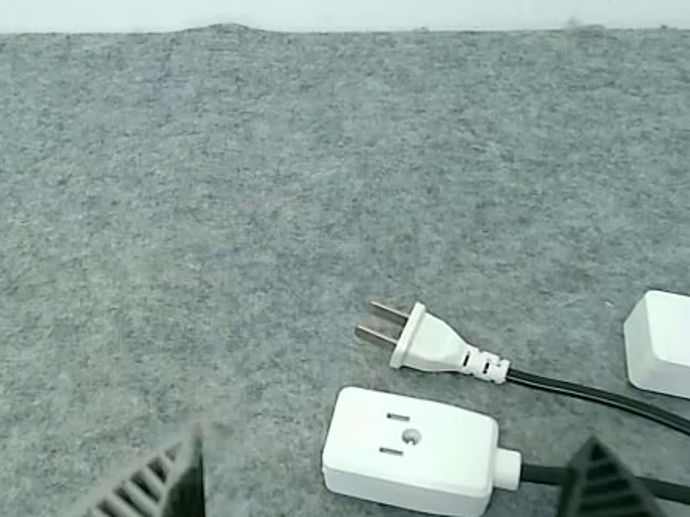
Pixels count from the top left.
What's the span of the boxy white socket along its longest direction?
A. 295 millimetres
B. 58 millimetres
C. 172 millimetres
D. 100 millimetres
B
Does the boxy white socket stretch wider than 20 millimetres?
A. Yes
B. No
A
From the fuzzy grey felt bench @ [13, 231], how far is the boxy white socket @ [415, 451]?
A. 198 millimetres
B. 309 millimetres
A
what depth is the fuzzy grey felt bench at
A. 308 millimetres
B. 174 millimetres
A
